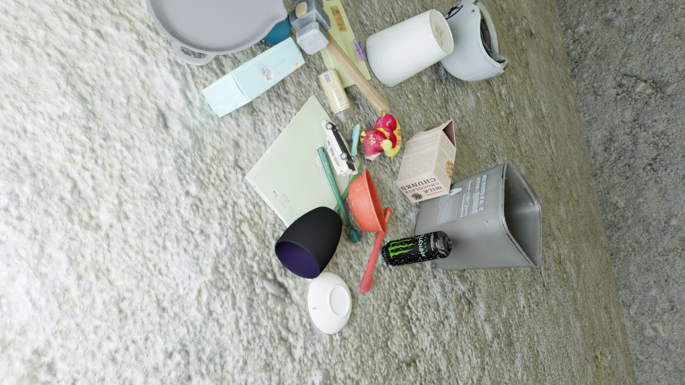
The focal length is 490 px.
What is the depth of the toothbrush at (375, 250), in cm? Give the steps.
Edge pixels: (391, 208), (364, 293)
Real size across the line of sight ≈ 17.7 cm
Apparent size = √((391 − 364)² + (293 − 208)²) = 89 px
Distance from the camera = focal length × real size / apparent size = 490 × 17.7 / 89 = 97.4 cm
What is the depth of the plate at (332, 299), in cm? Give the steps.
Edge pixels: (329, 271), (329, 334)
Real size across the line of sight ≈ 10.6 cm
Apparent size = 334 − 271 = 63 px
Distance from the camera = focal length × real size / apparent size = 490 × 10.6 / 63 = 82.4 cm
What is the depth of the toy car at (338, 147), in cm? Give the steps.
Edge pixels: (327, 120), (348, 175)
Real size across the line of sight ≈ 10.8 cm
Apparent size = √((348 − 327)² + (175 − 120)²) = 59 px
Distance from the camera = focal length × real size / apparent size = 490 × 10.8 / 59 = 89.7 cm
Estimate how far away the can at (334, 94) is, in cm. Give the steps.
Edge pixels: (326, 71), (342, 111)
Real size across the line of sight ≈ 8.4 cm
Apparent size = √((342 − 326)² + (111 − 71)²) = 43 px
Distance from the camera = focal length × real size / apparent size = 490 × 8.4 / 43 = 95.7 cm
